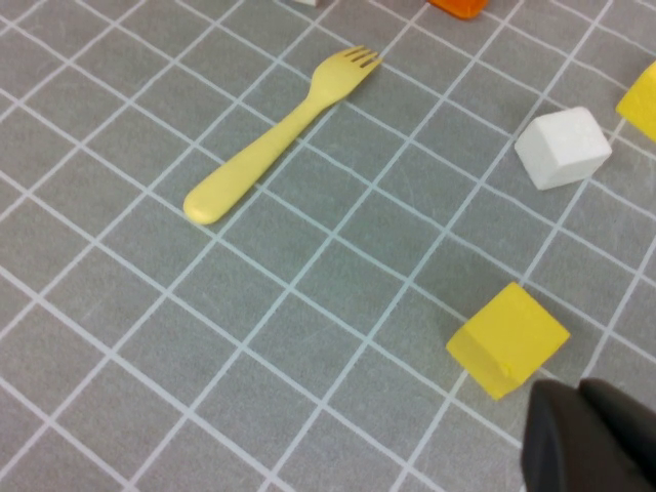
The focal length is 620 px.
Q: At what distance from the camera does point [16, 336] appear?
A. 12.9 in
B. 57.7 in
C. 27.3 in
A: A.
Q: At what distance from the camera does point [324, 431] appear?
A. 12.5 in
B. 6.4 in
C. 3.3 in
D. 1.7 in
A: A.
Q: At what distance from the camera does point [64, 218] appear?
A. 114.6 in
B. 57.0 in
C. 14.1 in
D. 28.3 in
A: C.
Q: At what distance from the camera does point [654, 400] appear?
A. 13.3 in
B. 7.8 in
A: A.
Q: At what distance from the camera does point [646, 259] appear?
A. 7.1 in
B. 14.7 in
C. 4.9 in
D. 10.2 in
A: B.
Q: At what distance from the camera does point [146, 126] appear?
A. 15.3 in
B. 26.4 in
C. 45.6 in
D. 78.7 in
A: A.
